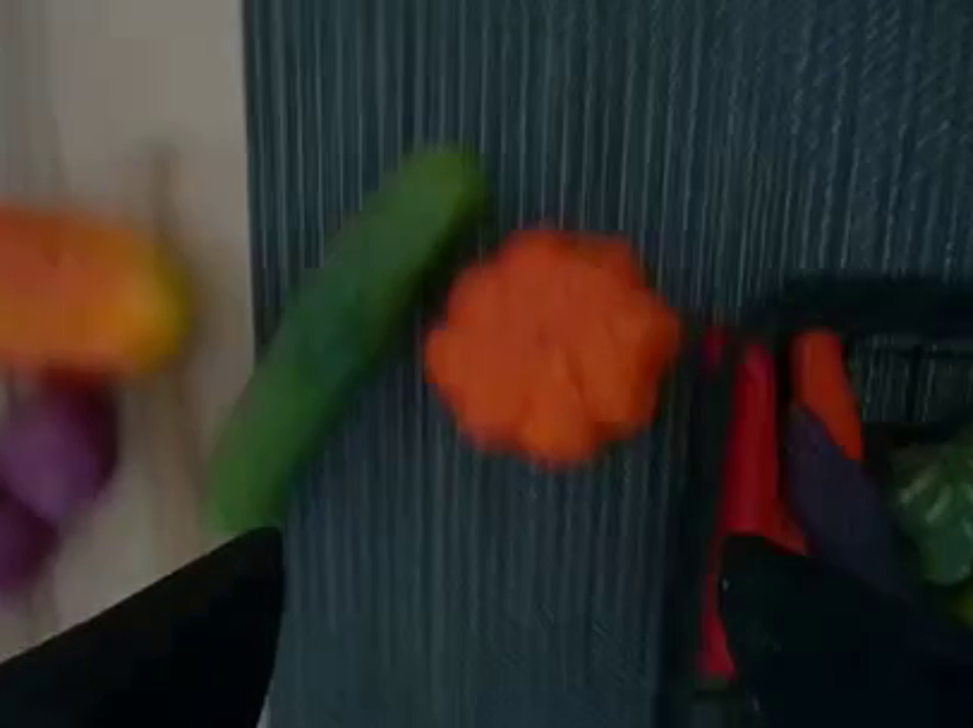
Question: To place a cup beside the pepper at (557, 343) on the side away from the cucumber, should it go right or left of the pepper at (557, 343) in the image?
Answer: right

Question: If the image were mirrored left-to-right, which side would the cucumber be on relative to the pepper at (557, 343), right or left?
Answer: right

